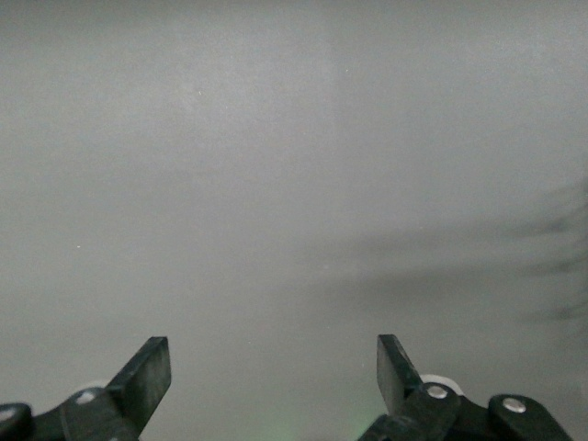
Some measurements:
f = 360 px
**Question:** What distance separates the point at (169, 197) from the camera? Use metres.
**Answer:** 0.550

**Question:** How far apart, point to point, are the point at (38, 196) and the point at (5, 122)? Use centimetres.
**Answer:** 11.7

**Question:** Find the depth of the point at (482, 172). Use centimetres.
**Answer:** 52.4

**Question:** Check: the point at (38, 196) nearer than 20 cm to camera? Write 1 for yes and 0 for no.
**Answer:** 0

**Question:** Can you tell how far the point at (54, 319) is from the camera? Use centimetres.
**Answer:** 60.0

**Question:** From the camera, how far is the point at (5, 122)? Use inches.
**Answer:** 21.1

